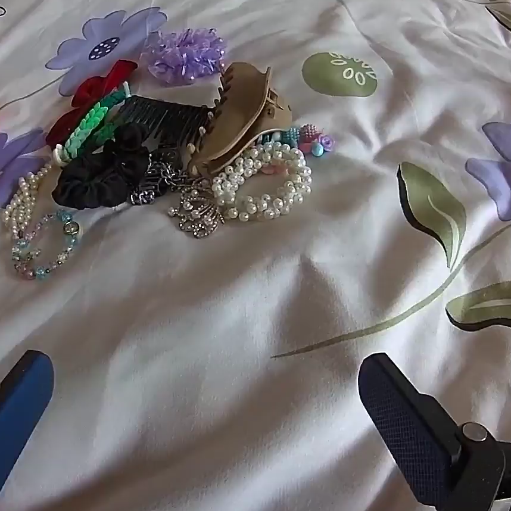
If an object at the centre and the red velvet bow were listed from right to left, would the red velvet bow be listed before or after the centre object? after
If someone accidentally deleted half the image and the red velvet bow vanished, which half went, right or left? left
